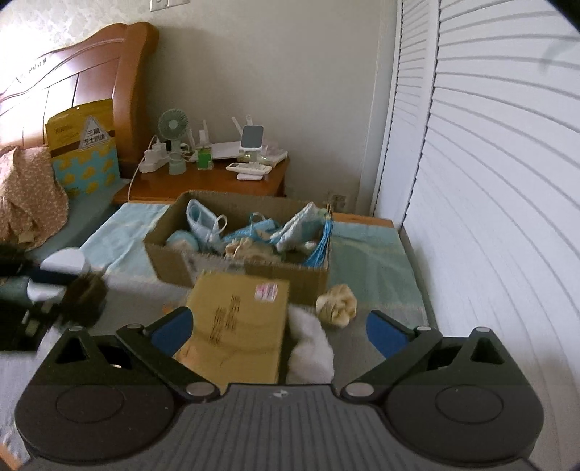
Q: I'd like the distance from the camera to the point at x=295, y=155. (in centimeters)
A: roughly 95.9 cm
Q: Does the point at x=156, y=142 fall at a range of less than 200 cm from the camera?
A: yes
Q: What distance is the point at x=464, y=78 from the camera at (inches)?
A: roughly 9.2 in
